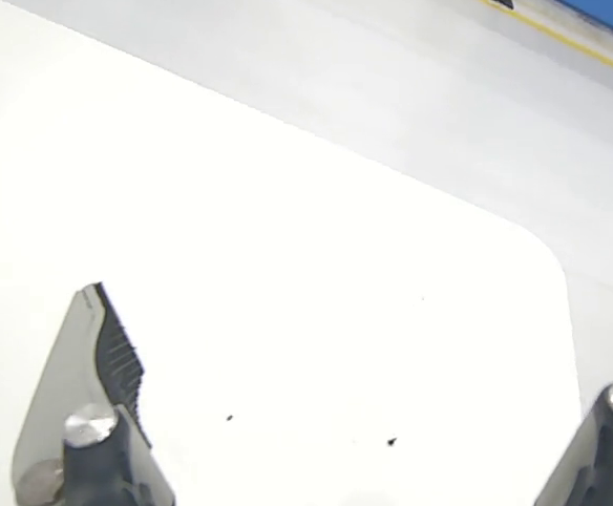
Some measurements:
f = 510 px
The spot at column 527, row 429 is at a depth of 12.4 inches.
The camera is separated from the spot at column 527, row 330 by 14.6 inches.
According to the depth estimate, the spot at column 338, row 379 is 12.0 inches from the camera.
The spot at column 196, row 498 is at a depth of 9.7 inches.
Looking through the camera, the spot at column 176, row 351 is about 11.5 inches away.
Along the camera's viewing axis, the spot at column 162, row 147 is 15.1 inches out.
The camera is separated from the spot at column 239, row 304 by 12.6 inches.
